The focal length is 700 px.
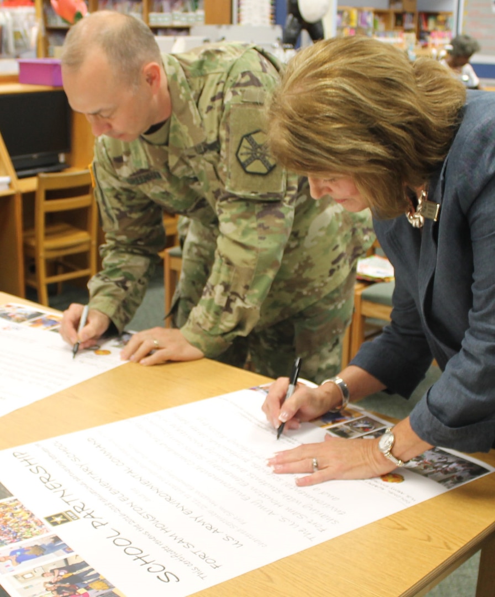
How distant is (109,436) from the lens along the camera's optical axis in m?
1.15

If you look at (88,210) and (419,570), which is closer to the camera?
(419,570)

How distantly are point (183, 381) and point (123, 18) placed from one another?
743mm

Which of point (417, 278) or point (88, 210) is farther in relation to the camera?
point (88, 210)

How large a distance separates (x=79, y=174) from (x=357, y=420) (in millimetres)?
3088

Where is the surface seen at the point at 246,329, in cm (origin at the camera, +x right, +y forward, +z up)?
(0, 151, -7)

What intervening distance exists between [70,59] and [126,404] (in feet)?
2.20

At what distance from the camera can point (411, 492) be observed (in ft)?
3.29

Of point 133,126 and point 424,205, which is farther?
point 133,126

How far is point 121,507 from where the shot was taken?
94cm

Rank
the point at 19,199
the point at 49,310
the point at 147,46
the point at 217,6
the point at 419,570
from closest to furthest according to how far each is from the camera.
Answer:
the point at 419,570
the point at 147,46
the point at 49,310
the point at 19,199
the point at 217,6

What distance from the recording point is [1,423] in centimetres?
120

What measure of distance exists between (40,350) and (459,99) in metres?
1.01

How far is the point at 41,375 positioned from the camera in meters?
1.40

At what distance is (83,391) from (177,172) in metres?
0.55

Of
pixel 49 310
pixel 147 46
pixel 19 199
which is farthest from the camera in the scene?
pixel 19 199

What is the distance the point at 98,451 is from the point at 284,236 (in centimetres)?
61

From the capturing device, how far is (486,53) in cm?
624

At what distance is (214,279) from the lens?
1.50 m

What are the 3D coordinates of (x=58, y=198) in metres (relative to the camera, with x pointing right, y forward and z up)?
(-1.24, 4.61, 0.65)

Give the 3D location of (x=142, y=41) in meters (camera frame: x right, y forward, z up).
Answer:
(-0.21, 1.41, 0.52)

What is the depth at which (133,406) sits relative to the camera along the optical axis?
1271 millimetres

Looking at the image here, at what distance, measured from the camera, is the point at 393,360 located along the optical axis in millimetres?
1281
